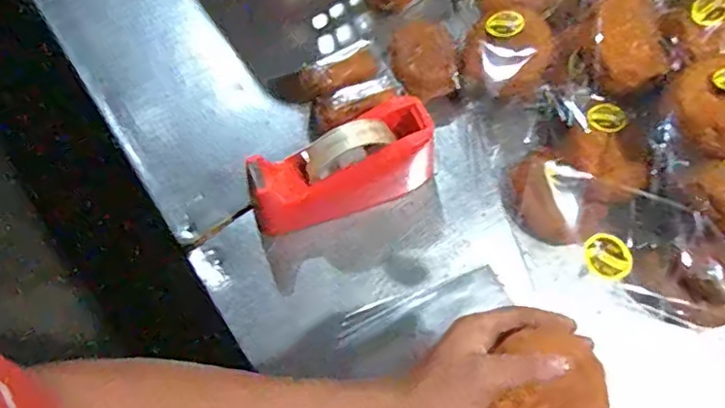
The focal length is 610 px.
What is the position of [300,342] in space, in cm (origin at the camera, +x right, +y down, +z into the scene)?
(-6.5, 14.3, 64.9)

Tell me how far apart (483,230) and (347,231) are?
0.150 meters

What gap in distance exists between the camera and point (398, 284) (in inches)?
26.30

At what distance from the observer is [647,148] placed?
2.029ft

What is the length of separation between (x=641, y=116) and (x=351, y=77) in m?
0.303

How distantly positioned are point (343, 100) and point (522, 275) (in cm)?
26.8

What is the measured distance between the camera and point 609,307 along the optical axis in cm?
66.3

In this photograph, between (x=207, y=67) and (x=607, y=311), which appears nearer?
(x=607, y=311)

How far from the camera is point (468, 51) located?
0.719 meters

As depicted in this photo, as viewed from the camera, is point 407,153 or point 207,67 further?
point 207,67

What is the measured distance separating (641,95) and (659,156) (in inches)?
2.64

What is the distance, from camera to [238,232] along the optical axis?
70.5 cm

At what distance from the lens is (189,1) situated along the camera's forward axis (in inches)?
31.98

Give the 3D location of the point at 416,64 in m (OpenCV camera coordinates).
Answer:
(0.064, -0.169, 0.735)

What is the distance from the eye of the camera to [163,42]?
2.547 ft

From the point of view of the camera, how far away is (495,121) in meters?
0.708

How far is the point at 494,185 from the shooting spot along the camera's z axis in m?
0.696

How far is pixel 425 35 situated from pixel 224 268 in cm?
36.8

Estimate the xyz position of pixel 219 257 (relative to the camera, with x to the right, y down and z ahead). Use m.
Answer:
(-0.163, 0.060, 0.696)

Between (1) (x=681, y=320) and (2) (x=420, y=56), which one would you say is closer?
(1) (x=681, y=320)

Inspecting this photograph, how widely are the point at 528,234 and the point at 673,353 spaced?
193mm
